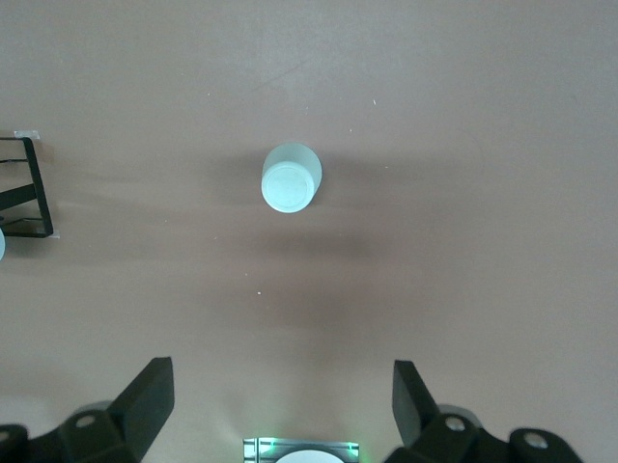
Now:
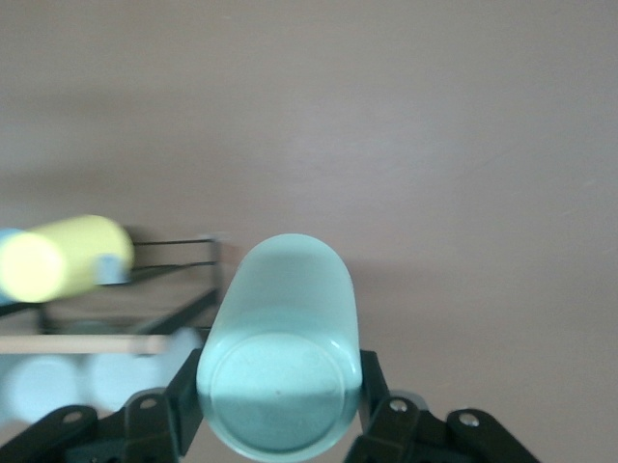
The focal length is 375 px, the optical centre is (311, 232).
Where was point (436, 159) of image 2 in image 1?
[227, 71]
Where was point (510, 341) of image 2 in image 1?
[295, 242]
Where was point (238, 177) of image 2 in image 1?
[36, 77]
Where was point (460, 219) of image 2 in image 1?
[250, 132]
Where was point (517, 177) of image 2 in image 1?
[303, 95]
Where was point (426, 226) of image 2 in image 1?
[220, 136]
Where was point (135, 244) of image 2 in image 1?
out of view
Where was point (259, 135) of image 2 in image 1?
[50, 32]
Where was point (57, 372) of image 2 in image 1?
out of view
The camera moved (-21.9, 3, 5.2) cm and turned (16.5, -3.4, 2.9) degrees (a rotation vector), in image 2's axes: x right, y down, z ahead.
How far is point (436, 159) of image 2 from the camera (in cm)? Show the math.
Same point in image 1: (227, 71)
Lens distortion: small
With the camera's turn undone = (227, 71) rotated by (-16.5, 3.4, -2.9) degrees = (251, 192)
Disparity in x = 251 - 436 = -185 px
Pixels from centre = 251 - 311 = -60 px
Depth = (focal length × move right - pixels from centre × move ahead) / disparity = (375 × (-21.9) - (-60) × 5.2) / (-185) = (-8212.5 - (-312)) / (-185) = -7900.5 / (-185) = 42.7 cm
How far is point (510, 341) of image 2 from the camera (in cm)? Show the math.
Same point in image 1: (295, 242)
Lens distortion: small
With the camera's turn undone = (295, 242) rotated by (-16.5, 3.4, -2.9) degrees = (321, 354)
Disparity in x = 321 - 510 = -189 px
Pixels from centre = 321 - 311 = 10 px
Depth = (focal length × move right - pixels from centre × move ahead) / disparity = (375 × (-21.9) - 10 × 5.2) / (-189) = (-8212.5 - 52) / (-189) = -8264.5 / (-189) = 43.7 cm
